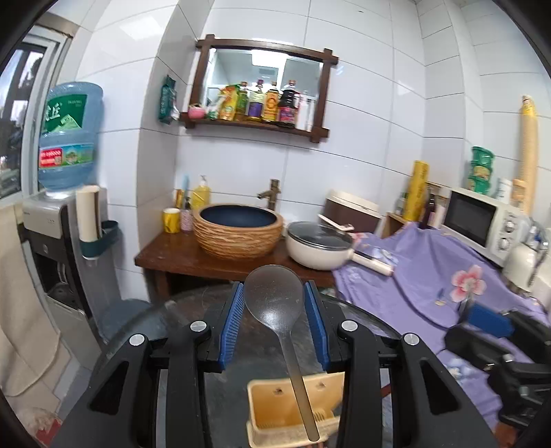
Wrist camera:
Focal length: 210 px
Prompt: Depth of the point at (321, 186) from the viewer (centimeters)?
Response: Somewhere near 113.5 cm.

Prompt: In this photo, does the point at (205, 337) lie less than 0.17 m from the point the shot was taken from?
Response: yes

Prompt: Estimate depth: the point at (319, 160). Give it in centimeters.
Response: I'd say 108.3 cm.

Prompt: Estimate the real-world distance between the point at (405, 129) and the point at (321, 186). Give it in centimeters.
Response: Straight line: 70.0 cm.

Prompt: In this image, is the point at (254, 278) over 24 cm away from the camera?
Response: no

